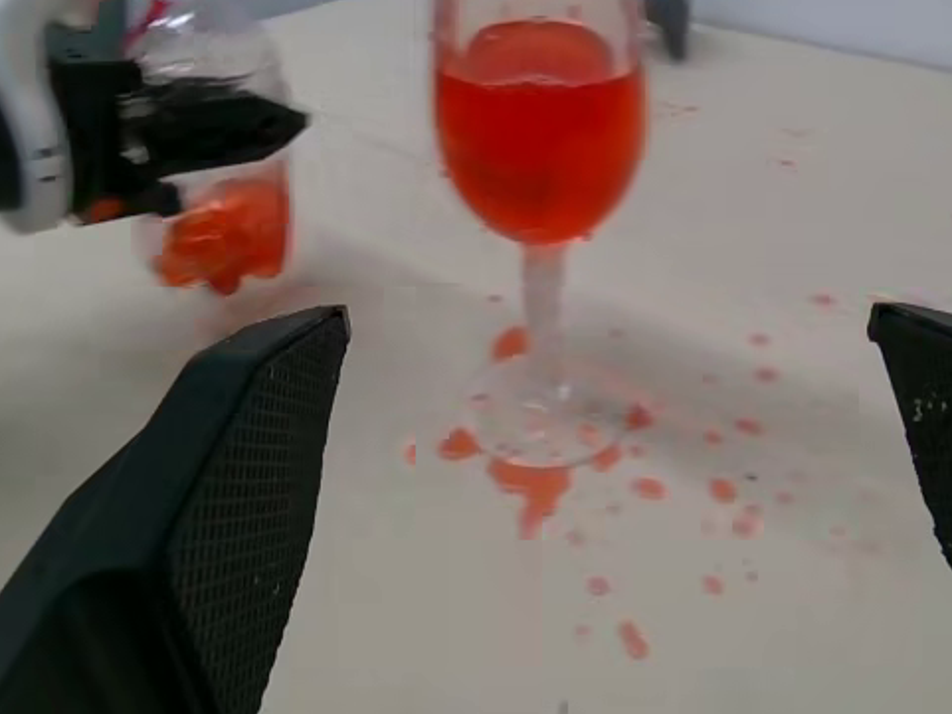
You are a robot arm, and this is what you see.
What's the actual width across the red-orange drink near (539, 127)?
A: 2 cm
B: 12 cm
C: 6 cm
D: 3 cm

C

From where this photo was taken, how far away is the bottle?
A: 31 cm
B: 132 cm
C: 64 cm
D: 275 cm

A

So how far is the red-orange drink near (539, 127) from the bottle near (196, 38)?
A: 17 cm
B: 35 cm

A

